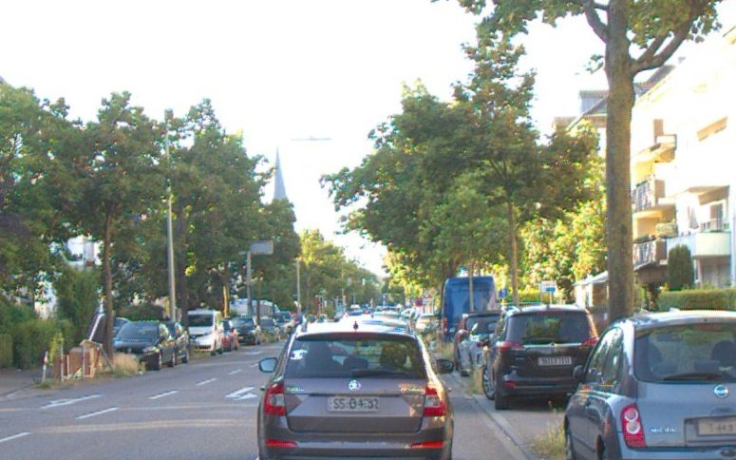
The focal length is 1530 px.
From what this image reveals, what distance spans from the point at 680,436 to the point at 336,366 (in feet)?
9.63

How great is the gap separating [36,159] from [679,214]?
38.0 metres

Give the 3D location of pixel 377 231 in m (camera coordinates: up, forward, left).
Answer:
(-0.05, 65.82, -0.40)

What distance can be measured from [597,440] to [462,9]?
9496mm

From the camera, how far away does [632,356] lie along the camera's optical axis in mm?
11676

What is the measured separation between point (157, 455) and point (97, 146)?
1219 inches

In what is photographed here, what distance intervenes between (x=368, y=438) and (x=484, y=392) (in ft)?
57.8

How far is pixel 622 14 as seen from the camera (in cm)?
1722

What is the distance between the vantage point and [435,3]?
19789mm

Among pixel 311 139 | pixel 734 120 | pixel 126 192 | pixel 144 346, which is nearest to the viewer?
pixel 126 192

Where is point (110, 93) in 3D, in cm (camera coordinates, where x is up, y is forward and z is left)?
(378, 4473, 751)

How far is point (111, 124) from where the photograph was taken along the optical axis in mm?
45577

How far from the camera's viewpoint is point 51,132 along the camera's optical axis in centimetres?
4439

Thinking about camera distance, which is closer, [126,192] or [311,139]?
[126,192]

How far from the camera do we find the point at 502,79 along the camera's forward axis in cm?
3262

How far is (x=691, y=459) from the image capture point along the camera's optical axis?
10994 mm

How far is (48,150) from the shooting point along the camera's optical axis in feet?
152

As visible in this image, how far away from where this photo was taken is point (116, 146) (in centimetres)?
4471

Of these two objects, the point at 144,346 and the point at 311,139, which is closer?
the point at 144,346

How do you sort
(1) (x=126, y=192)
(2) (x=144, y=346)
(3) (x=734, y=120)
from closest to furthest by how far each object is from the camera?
(1) (x=126, y=192) → (2) (x=144, y=346) → (3) (x=734, y=120)

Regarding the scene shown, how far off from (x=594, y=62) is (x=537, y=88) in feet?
44.7

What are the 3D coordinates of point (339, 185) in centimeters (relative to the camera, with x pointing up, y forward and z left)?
(174, 6399, 119)
